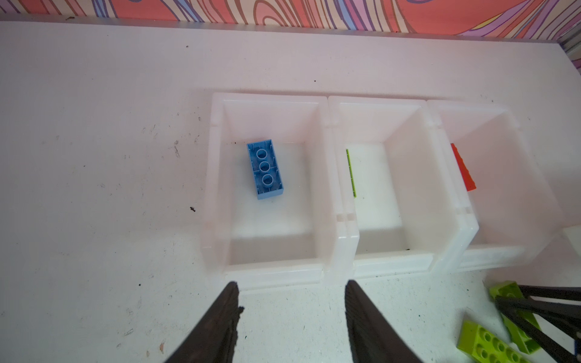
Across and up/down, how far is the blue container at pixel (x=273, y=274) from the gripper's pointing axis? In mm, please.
It's 16 millimeters to the left and 75 millimeters down in the gripper's frame.
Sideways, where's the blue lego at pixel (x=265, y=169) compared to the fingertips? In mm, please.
Maybe 30 millimeters to the left.
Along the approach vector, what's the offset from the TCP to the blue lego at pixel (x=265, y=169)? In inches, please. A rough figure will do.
Roughly 6 inches ahead of the tips.
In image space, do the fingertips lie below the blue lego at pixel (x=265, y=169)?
Yes.
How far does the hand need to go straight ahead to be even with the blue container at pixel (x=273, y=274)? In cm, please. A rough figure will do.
7 centimeters or so.
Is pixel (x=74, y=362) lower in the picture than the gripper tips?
Yes.
